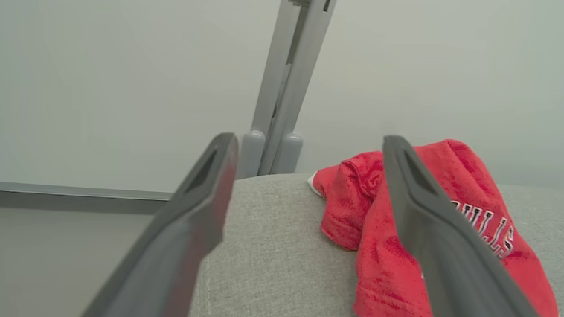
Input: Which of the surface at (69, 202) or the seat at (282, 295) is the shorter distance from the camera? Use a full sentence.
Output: Between the surface at (69, 202) and the seat at (282, 295), the one more in the foreground is the seat at (282, 295).
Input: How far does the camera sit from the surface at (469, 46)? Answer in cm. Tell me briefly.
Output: The depth of the surface at (469, 46) is 61.4 cm.
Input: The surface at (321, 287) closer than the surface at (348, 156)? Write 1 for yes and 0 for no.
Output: 1
